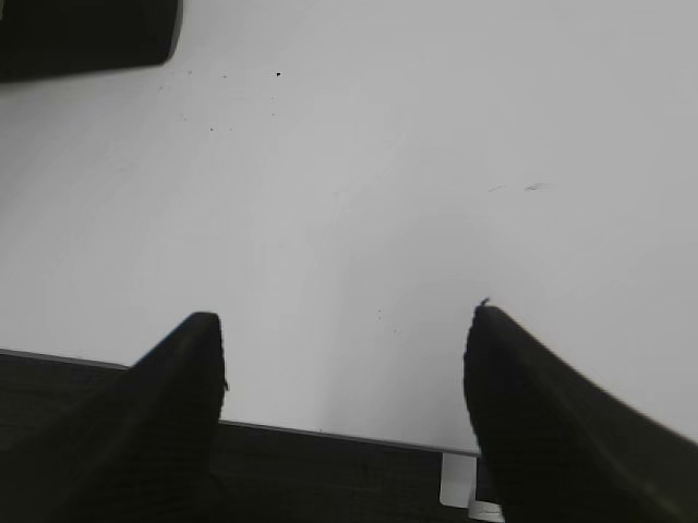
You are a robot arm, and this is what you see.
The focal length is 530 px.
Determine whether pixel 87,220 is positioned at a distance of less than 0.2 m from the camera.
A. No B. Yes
A. No
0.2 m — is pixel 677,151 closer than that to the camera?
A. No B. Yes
A. No
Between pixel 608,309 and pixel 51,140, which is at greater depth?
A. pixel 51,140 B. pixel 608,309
A. pixel 51,140
